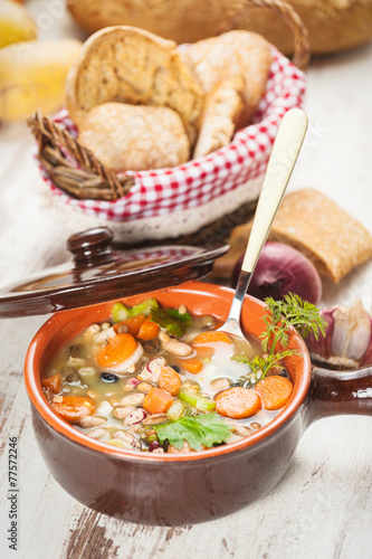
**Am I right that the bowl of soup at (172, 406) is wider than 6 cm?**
Yes.

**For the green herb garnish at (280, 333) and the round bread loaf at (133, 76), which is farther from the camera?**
round bread loaf

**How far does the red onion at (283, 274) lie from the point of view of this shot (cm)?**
68.4

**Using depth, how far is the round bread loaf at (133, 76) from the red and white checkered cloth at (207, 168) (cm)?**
10.7

